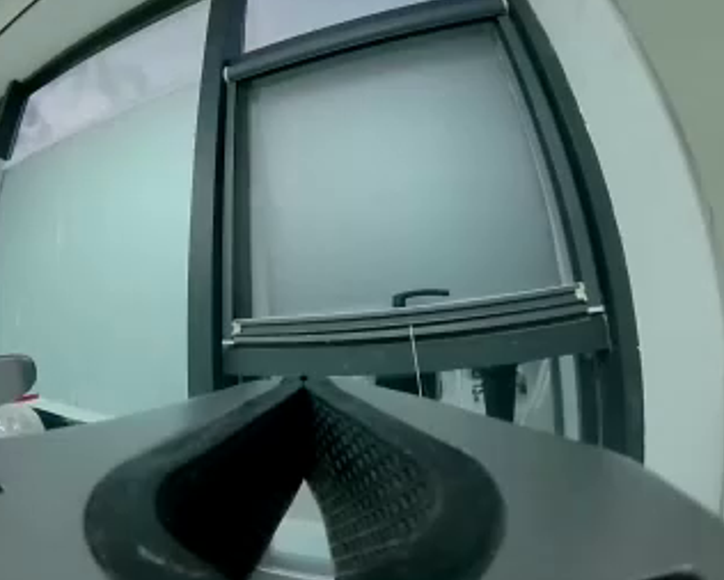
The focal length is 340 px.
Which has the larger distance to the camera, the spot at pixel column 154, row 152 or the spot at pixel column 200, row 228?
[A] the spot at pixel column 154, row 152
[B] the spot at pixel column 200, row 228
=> [A] the spot at pixel column 154, row 152
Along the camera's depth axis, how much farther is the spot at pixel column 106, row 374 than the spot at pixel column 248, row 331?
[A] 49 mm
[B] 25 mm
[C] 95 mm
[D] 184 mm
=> [D] 184 mm
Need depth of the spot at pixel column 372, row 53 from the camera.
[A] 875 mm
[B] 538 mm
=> [A] 875 mm
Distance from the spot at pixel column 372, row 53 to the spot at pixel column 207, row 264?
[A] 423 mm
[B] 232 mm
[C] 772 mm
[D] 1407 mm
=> [C] 772 mm
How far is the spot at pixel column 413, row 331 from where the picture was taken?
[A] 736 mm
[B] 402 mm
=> [A] 736 mm
